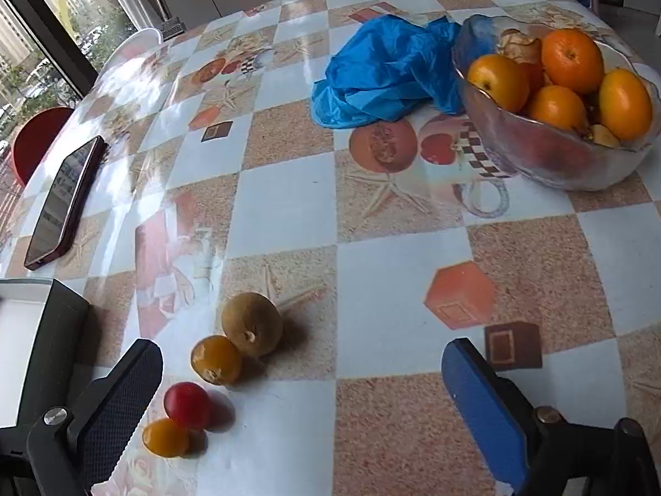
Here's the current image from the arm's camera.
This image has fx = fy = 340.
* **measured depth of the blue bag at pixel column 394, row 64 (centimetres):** 18.0
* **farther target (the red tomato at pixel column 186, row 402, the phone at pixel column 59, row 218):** phone
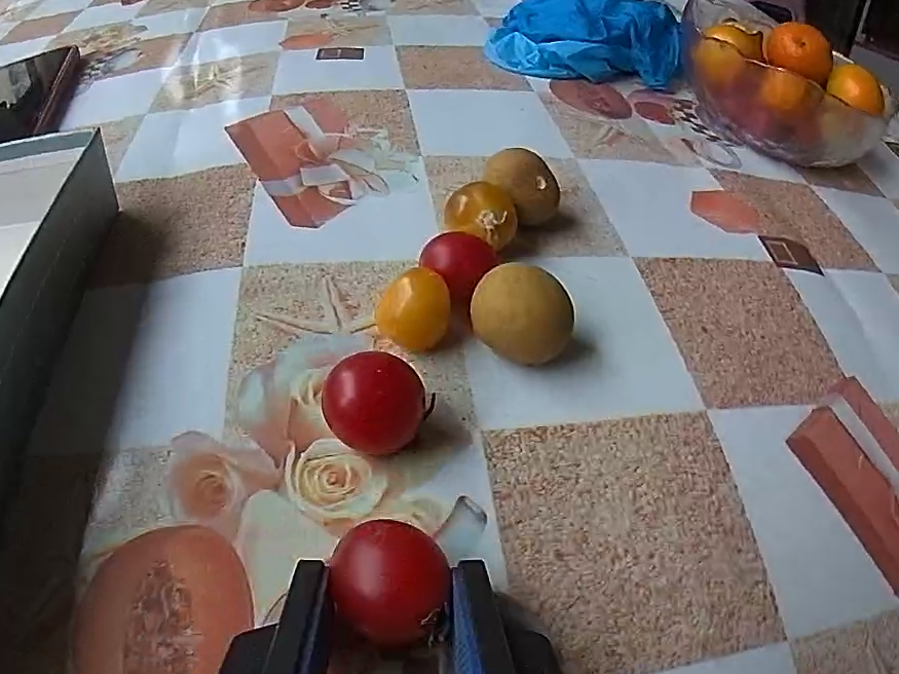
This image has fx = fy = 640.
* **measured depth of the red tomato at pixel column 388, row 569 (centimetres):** 11.4
